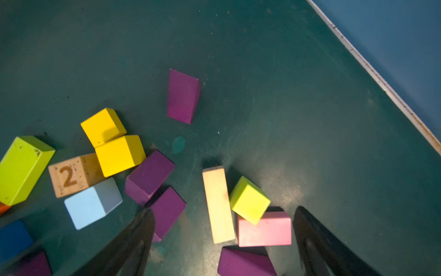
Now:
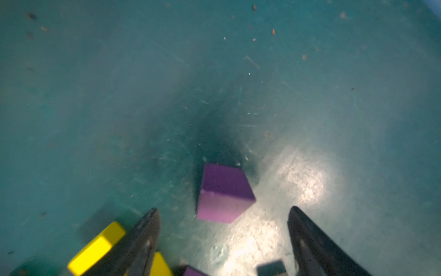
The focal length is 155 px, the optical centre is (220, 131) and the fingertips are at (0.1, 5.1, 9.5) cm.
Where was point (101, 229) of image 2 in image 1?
[105, 107]
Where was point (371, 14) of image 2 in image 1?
[285, 12]
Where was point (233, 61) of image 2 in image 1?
[203, 24]
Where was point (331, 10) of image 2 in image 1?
[262, 6]
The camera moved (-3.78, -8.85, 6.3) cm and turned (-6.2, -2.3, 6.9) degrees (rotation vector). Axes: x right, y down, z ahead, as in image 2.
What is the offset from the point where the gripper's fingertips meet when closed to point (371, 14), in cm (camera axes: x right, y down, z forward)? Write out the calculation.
Same point in image 1: (285, 12)
Lens distortion: small
With the camera's turn undone = (285, 12) rotated by (6.2, 2.3, -6.9) degrees = (282, -28)
Shift in x = 282 - 371 = -89 px
Pixels from centre = 282 - 220 = 62 px
Depth = (focal length * move right - pixels from centre * move ahead) / shift = (155 * (-3.78) - 62 * 6.3) / (-89) = (-585.9 - 390.6) / (-89) = -976.5 / (-89) = 11.0 cm
Right of the camera ~ 10.8 cm
Down from the camera ~ -7.7 cm
Offset = (right, down, depth) - fingertips = (10.8, -7.7, 11.0) - (0.1, 5.1, 9.5) = (10.7, -12.8, 1.5) cm
Would closing now pinch that exact spot? no
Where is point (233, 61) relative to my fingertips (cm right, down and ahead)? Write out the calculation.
Same point in image 1: (203, 24)
Lens distortion: small, but non-square pixels can throw off triangulation
Depth ~ 10.9 cm
Right of the camera ~ 0.9 cm
Down from the camera ~ -4.6 cm
Offset = (right, down, depth) - fingertips = (0.9, -4.6, 10.9) - (0.1, 5.1, 9.5) = (0.8, -9.7, 1.4) cm
Would closing now pinch that exact spot? no
